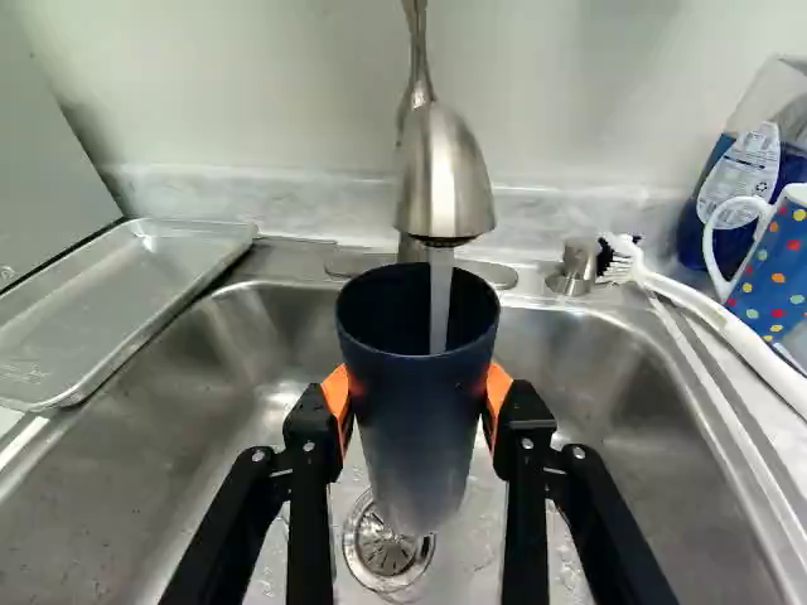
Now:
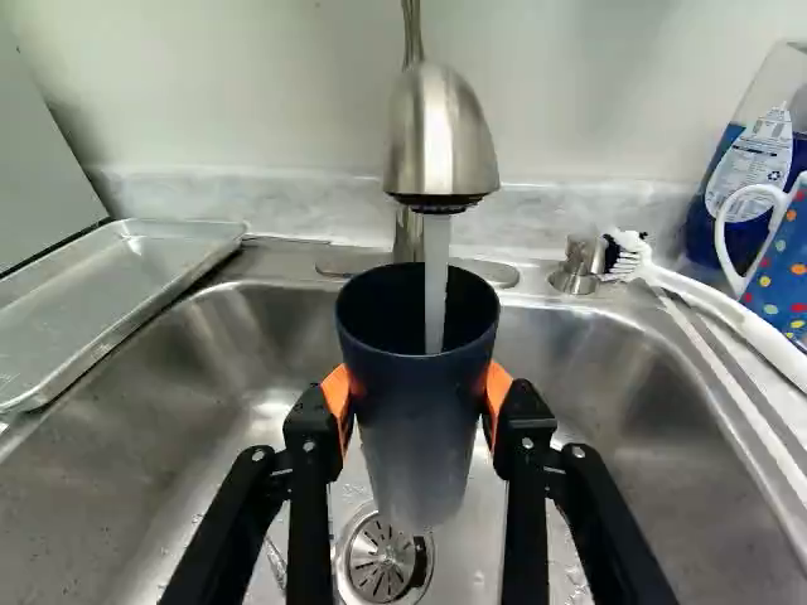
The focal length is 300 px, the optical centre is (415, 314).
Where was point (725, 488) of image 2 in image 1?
[698, 477]
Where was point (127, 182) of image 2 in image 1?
[139, 181]
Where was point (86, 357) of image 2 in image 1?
[118, 356]
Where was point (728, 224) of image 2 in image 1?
[716, 231]
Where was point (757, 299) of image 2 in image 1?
[739, 303]
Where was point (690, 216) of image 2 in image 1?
[682, 220]
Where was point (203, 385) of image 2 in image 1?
[221, 378]
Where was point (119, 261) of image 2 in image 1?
[136, 261]
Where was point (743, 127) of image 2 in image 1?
[734, 139]
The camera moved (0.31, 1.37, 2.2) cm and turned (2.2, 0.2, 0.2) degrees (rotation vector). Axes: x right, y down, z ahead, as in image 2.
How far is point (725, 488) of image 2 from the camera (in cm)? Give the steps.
Same point in image 1: (698, 477)
Lens distortion: too large to triangulate
Depth ≈ 20.9 cm
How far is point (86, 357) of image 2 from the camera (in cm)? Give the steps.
Same point in image 1: (118, 356)
Lens distortion: too large to triangulate
Depth ≈ 24.5 cm
